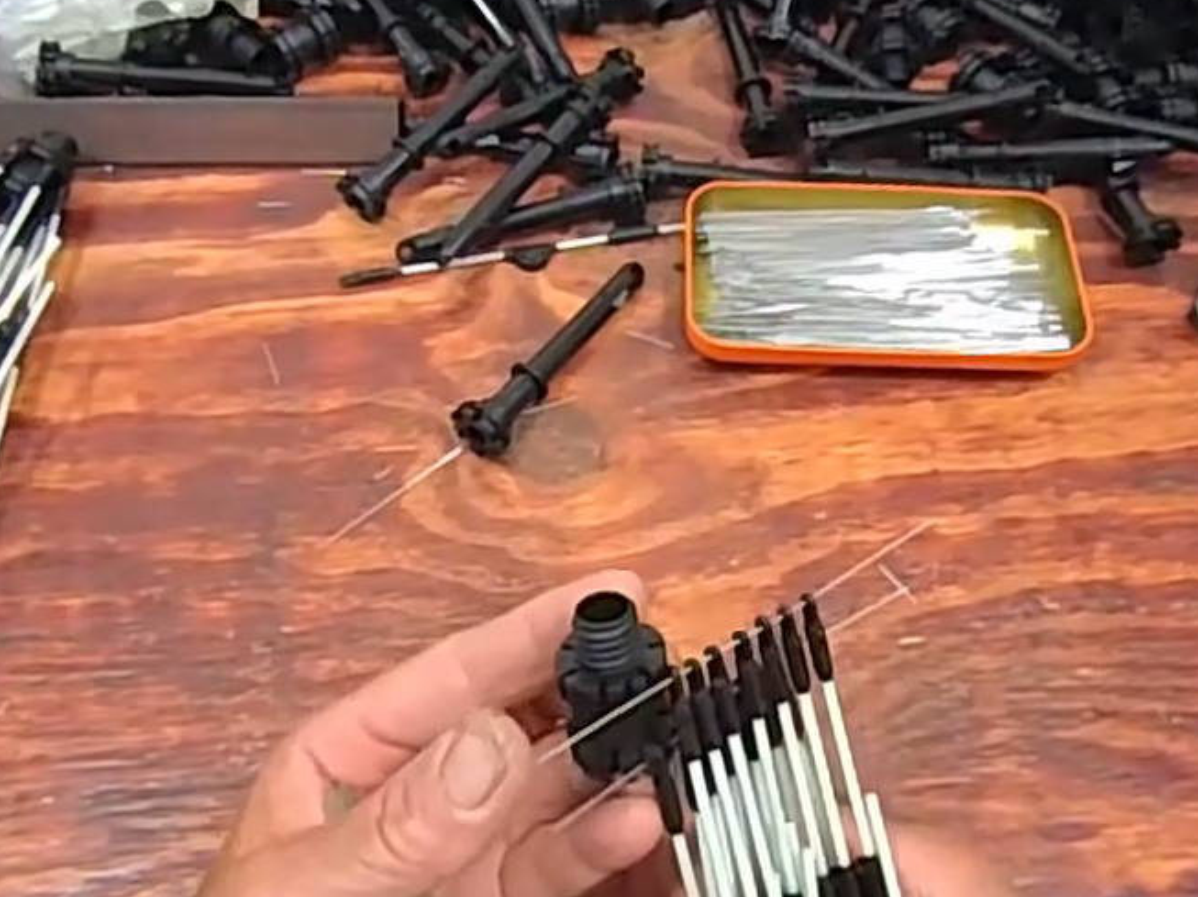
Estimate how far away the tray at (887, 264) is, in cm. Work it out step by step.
Edge pixels: (682, 269), (1084, 282)
Real size ≈ 14.9 cm
Size in the image = √((1084 - 682)² + (282 - 269)²) = 402 px
Focal length ≈ 1230 px
Depth = focal length · real size / size in the image = 1230 · 14.9 / 402 = 45.6 cm
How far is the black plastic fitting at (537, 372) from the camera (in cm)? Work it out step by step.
Edge pixels: (642, 267), (464, 446)
Real size ≈ 8.9 cm
Size in the image = √((642 - 464)² + (446 - 267)²) = 252 px
Depth = focal length · real size / size in the image = 1230 · 8.9 / 252 = 43.4 cm
